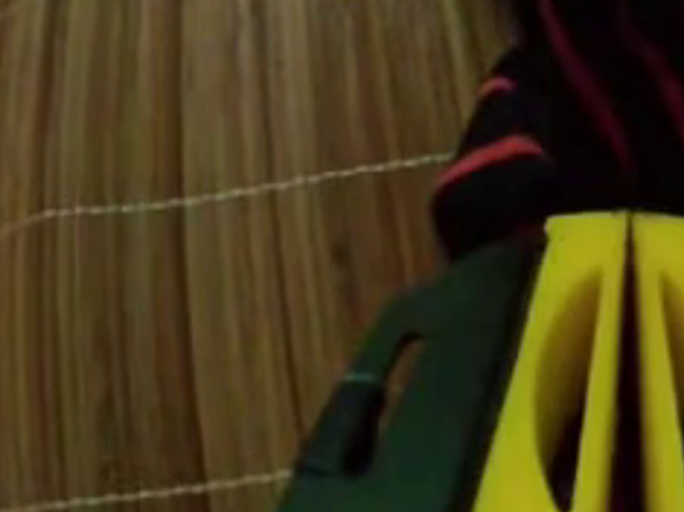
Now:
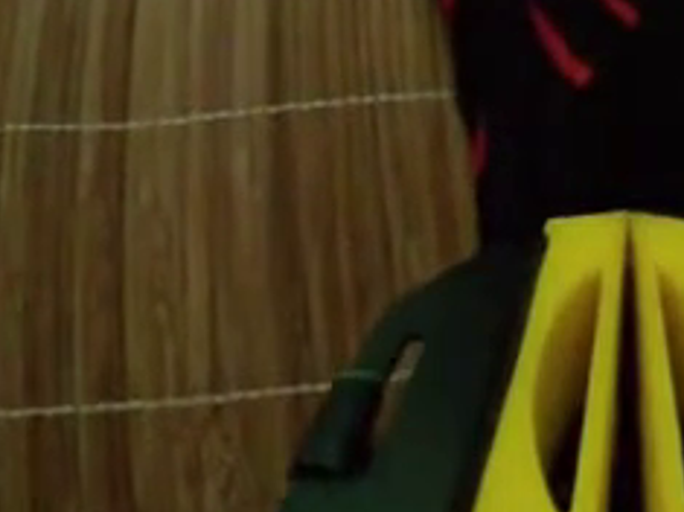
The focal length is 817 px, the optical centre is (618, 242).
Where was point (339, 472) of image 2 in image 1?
on the gripper
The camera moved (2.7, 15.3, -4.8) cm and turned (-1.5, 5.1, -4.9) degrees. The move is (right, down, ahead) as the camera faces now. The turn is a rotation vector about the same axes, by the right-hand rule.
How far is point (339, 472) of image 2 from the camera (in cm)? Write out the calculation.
Same point in image 1: it moves with the camera, so can't triangulate
Depth ≈ 7.9 cm
